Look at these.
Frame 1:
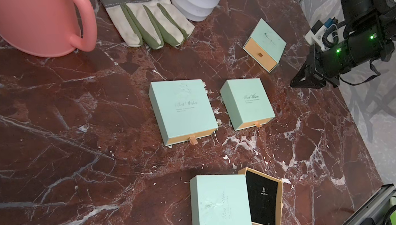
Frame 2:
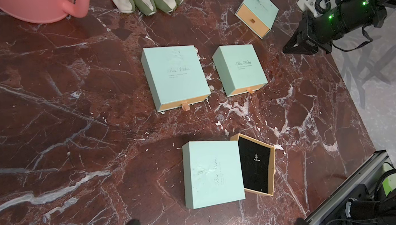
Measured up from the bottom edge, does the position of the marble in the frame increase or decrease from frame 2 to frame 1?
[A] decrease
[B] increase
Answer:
A
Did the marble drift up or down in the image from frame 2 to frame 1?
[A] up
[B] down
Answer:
B
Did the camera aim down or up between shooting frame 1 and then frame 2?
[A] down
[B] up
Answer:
A
